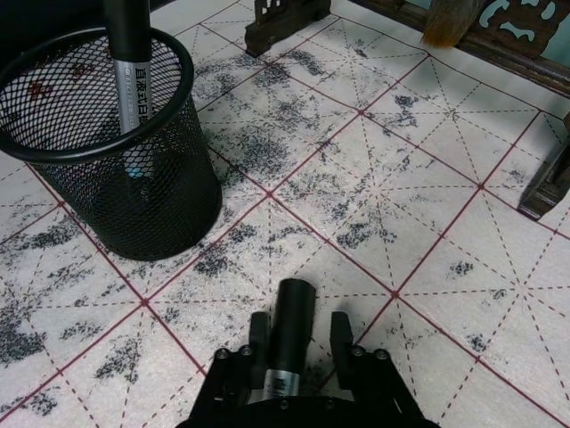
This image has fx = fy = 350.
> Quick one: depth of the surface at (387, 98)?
About 11.0 in
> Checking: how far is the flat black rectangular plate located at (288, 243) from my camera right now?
Not in view
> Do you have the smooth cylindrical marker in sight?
Yep
